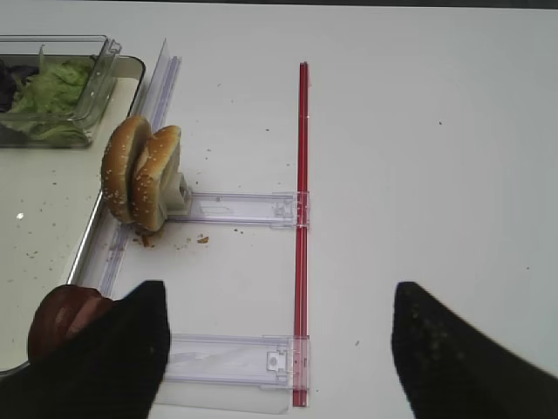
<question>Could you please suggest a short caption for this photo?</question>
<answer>Sesame buns and lettuce on a table</answer>
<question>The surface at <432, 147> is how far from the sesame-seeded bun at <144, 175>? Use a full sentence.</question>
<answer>The estimated distance from the surface at <432, 147> to the sesame-seeded bun at <144, 175> is 29.1 centimeters.</answer>
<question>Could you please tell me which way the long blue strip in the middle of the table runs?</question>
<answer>The strip is red, running top to bottom.</answer>
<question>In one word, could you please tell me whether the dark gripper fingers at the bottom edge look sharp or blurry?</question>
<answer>Blurry</answer>
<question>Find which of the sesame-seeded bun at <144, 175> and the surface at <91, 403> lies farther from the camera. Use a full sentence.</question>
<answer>From the camera's viewpoint, the farther of the sesame-seeded bun at <144, 175> and the surface at <91, 403> is the sesame-seeded bun at <144, 175>.</answer>
